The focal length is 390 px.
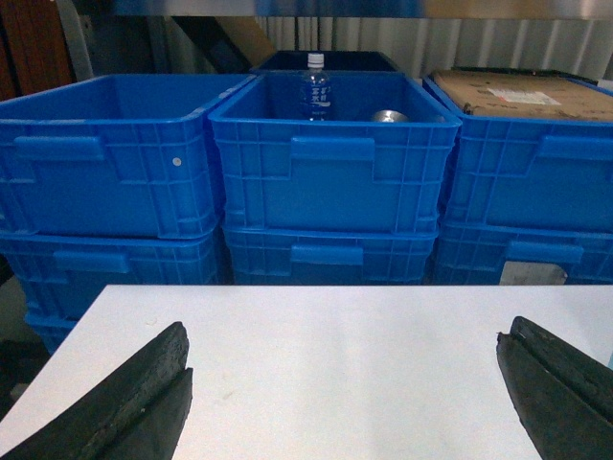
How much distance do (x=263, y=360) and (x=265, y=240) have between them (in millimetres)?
192

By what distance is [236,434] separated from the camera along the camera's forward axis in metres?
0.341

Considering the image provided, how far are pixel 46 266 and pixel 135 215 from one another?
17.5 centimetres

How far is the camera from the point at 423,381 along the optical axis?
15.43 inches

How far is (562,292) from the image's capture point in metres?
0.519

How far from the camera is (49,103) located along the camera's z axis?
0.598m

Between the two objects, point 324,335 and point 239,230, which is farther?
point 239,230

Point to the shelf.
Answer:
(316,9)

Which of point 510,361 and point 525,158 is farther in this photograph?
point 525,158

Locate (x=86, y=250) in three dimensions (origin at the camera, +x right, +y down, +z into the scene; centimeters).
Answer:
(-31.7, 1.3, 53.4)

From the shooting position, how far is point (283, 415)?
359 millimetres

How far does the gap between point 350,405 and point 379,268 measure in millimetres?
243

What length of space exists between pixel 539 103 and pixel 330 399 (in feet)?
1.866

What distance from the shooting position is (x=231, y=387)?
1.263 feet

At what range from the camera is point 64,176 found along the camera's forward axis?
48.0 cm

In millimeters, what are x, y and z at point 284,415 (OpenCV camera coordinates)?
(-28, 162, 359)

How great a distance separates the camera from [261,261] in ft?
1.901

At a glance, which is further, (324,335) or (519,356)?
(324,335)
